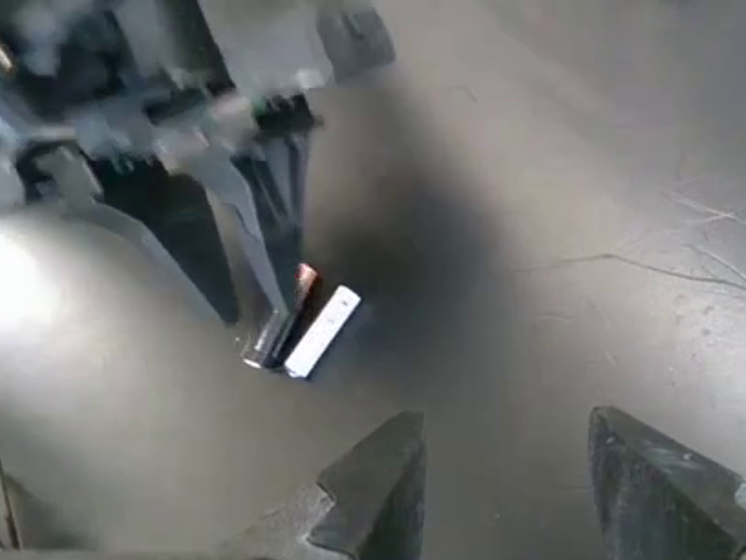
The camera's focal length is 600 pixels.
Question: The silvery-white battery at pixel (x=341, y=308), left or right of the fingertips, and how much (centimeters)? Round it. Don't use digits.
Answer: five centimetres to the left

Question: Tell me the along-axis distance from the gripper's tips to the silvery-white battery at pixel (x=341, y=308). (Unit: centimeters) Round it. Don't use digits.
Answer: fourteen centimetres

